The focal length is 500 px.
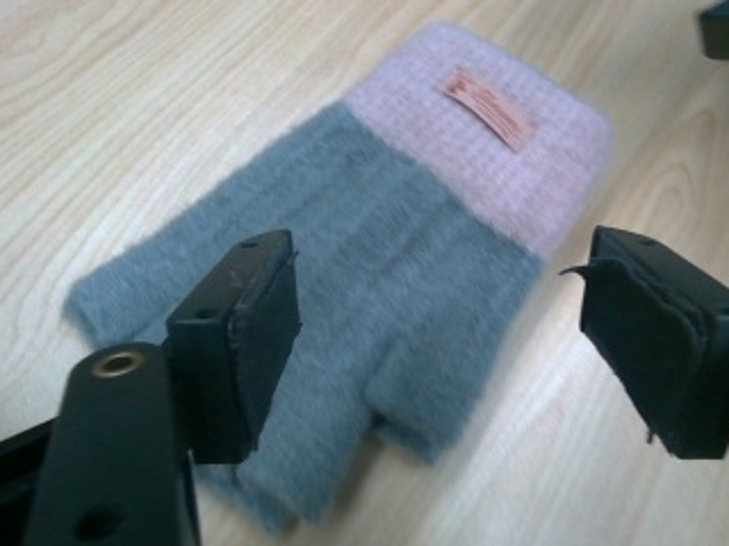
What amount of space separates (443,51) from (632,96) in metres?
0.109

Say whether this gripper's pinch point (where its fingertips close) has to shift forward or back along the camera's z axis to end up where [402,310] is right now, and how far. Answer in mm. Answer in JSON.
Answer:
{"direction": "forward", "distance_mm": 36}

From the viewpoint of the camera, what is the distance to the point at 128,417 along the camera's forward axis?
64mm

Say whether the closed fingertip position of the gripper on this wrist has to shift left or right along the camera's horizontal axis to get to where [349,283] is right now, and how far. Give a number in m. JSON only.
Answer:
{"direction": "left", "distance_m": 0.024}

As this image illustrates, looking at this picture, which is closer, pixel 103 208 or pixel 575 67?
pixel 103 208

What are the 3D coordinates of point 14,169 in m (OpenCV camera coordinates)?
(-0.118, -0.035, 0.178)

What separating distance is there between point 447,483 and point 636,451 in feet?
0.210

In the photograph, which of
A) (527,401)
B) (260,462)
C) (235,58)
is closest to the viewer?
(260,462)

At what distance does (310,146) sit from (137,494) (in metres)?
0.128

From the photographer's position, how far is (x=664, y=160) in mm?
198

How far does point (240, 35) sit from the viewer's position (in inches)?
8.19

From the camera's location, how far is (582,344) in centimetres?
16.6

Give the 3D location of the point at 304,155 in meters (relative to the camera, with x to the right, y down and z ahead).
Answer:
(-0.019, -0.038, 0.164)

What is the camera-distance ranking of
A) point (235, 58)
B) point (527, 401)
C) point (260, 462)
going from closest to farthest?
point (260, 462) → point (527, 401) → point (235, 58)

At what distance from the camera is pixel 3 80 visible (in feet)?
0.627

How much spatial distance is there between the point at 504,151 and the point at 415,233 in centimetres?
3.7

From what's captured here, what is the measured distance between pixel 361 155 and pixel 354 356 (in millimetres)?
63

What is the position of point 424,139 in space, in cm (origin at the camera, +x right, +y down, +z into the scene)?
(1.9, -4.1, 15.1)

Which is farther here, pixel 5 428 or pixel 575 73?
pixel 575 73

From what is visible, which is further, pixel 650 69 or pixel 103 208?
pixel 650 69

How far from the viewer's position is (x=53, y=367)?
15.4 cm

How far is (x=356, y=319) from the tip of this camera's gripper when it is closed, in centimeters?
4.4

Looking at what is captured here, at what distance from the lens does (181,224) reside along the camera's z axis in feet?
0.548

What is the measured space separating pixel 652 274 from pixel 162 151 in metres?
0.166

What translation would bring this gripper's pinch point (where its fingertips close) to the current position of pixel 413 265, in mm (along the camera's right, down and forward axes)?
(-5, -4, 38)

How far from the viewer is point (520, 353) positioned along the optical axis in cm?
16.3

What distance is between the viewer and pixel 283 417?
140 mm
